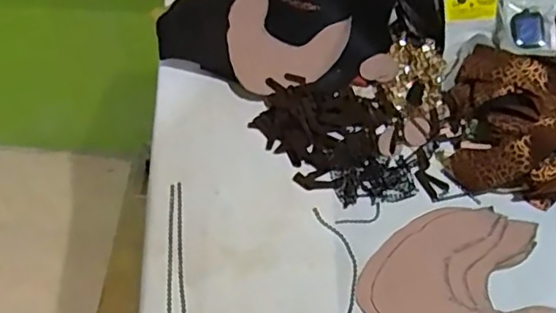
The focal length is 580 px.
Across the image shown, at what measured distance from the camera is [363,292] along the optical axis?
2.149 ft

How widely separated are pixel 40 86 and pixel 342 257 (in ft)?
3.324

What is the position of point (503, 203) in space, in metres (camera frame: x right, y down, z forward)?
(0.273, 0.057, 0.714)

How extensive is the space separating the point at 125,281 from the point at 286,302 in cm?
87.7

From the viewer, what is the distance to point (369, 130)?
0.751 metres

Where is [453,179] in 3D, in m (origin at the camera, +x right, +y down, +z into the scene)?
(0.216, 0.029, 0.725)

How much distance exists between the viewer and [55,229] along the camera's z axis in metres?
1.490

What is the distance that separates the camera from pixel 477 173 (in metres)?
0.700

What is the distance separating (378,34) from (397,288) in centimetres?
34.9

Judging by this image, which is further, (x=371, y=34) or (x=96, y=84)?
(x=96, y=84)

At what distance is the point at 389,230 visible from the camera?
2.262 feet

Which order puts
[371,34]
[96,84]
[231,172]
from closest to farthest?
[231,172] < [371,34] < [96,84]

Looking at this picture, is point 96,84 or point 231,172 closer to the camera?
point 231,172

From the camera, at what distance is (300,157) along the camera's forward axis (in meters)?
0.733

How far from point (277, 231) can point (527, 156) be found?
300mm

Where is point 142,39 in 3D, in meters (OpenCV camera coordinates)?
(-0.283, -0.245, 1.213)

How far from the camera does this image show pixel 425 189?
0.718 metres

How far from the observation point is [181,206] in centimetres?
69.8

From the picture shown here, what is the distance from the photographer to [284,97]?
0.749 m

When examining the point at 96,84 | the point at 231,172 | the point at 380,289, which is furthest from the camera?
the point at 96,84

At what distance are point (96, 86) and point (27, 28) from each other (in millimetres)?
232

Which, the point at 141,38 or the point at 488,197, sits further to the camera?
the point at 141,38

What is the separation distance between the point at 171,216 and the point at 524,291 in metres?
0.412
